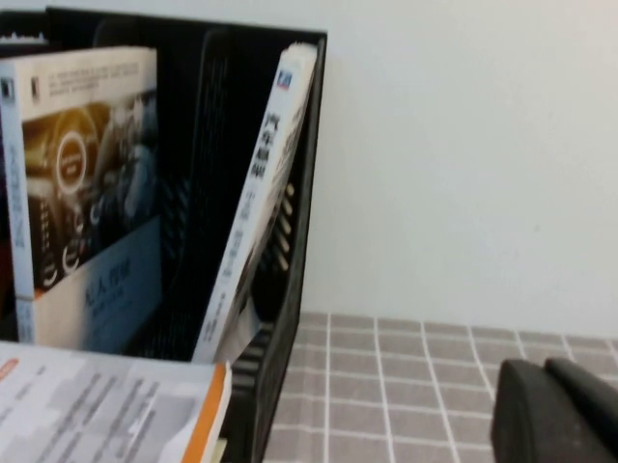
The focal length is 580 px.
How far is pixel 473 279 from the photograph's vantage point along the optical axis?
0.589 metres

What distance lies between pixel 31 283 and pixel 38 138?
0.287ft

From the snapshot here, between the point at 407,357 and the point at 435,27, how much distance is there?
0.294 meters

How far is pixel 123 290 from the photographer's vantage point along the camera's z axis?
48.4 centimetres

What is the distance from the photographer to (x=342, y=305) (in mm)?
606

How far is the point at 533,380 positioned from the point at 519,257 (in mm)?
504

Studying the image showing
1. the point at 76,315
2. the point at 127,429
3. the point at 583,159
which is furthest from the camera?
the point at 583,159

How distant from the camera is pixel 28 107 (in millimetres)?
330

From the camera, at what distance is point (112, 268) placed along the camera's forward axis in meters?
0.459

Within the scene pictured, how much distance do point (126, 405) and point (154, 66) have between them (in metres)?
0.298

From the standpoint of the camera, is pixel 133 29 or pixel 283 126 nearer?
pixel 283 126

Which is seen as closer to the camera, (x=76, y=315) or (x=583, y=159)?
(x=76, y=315)

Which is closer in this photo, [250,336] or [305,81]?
[305,81]

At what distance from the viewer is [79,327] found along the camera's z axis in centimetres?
42.3

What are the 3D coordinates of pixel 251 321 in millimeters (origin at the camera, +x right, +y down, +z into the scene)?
(-52, 73, 551)

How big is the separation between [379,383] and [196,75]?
304 millimetres

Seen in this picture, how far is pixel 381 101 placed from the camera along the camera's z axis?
522 mm

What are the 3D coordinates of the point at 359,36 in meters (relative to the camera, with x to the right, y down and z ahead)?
(0.045, -0.178, 0.501)

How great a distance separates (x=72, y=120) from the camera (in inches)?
14.77

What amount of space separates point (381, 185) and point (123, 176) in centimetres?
23.5

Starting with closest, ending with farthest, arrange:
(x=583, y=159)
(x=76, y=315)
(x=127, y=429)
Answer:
(x=127, y=429) → (x=76, y=315) → (x=583, y=159)

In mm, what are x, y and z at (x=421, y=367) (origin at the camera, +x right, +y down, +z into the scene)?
(105, 112, 537)

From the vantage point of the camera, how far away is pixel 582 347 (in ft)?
1.948
